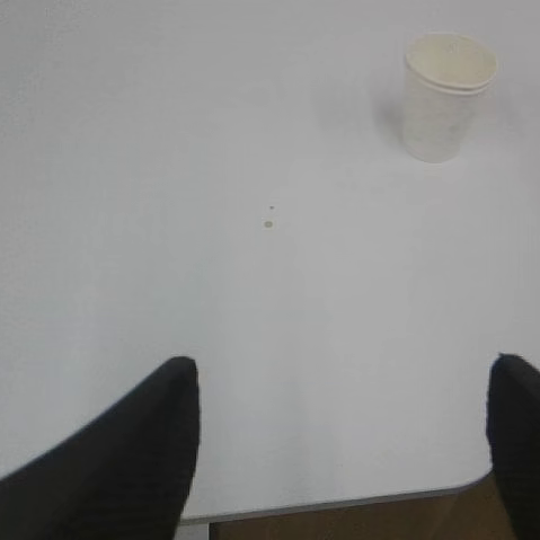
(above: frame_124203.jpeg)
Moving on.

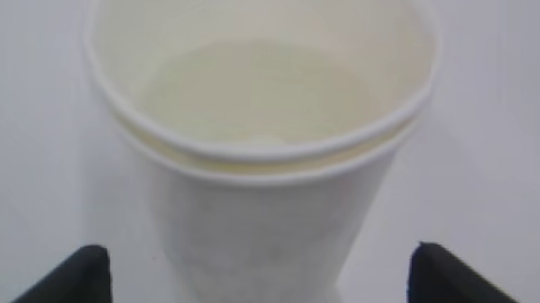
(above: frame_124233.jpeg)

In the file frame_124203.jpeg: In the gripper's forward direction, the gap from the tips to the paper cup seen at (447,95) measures 13.5 in.
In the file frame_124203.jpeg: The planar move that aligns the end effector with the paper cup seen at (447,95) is 3.3 in right and 1.2 in up.
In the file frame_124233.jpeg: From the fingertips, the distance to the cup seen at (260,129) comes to 2.4 in.
